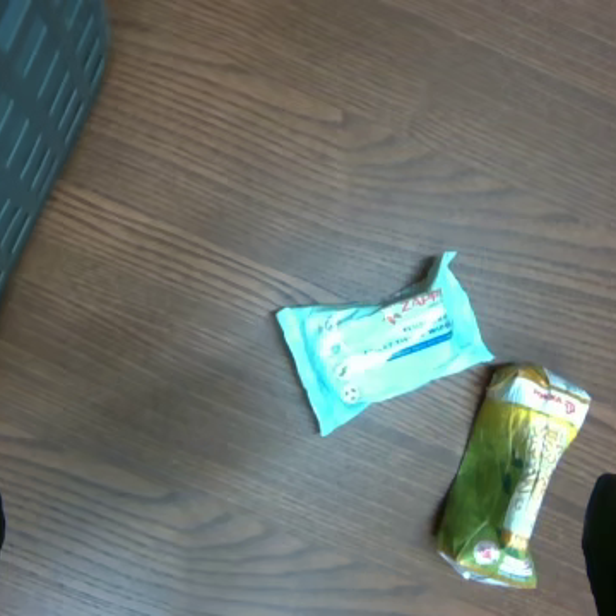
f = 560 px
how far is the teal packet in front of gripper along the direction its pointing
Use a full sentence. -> In the pointing direction, the distance still to close between the jaws and the teal packet is 23.2 centimeters.
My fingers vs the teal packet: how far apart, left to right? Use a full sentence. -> The lateral offset of the teal packet from the gripper fingertips is 5.5 centimeters to the right.
